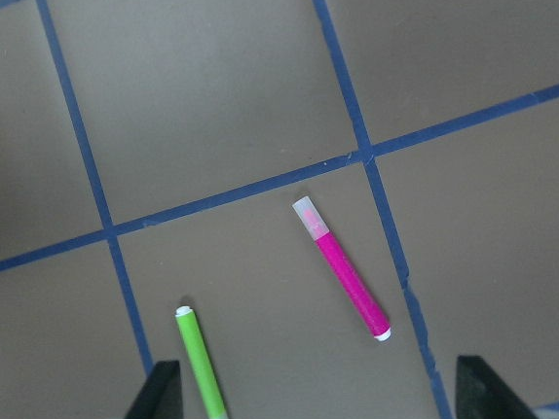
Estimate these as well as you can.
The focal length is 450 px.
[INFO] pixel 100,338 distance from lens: 42 centimeters
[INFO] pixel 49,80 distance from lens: 42 centimeters
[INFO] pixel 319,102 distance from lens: 38 centimeters
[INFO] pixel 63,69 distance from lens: 42 centimeters
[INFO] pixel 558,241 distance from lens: 35 centimeters
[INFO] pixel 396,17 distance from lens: 37 centimeters
